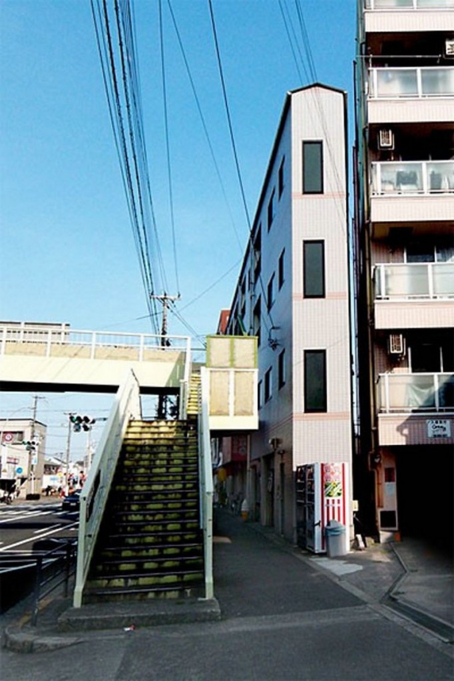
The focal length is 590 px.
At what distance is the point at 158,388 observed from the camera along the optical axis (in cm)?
1866

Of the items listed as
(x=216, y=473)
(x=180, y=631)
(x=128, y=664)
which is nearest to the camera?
(x=128, y=664)

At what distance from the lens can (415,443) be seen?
13859mm

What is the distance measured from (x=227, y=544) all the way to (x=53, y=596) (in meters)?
7.15

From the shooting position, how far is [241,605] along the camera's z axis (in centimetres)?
807

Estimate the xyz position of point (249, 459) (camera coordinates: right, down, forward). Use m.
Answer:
(0.99, 5.13, 25.36)

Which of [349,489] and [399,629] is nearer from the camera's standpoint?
[399,629]

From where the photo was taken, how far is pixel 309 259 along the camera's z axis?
53.7 feet

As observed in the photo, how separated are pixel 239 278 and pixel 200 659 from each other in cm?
2777

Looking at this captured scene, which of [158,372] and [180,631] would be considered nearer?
[180,631]

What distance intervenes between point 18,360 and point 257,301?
1049cm

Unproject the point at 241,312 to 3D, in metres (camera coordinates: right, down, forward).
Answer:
(0.79, -1.50, 31.30)

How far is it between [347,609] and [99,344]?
12531 mm

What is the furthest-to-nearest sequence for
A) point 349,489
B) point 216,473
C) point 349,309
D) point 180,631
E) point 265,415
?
point 216,473
point 265,415
point 349,309
point 349,489
point 180,631

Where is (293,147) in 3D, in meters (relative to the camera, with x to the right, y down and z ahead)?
(1.92, -5.54, 16.97)

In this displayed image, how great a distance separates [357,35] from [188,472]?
14719 millimetres

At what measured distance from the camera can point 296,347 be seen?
52.2ft

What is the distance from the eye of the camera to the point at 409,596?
8.22 meters

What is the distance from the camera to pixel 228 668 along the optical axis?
5.66 meters

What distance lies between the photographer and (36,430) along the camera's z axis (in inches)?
2509

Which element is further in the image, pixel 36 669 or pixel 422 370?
pixel 422 370

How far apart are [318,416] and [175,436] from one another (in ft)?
14.3

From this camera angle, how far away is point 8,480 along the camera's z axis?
171ft
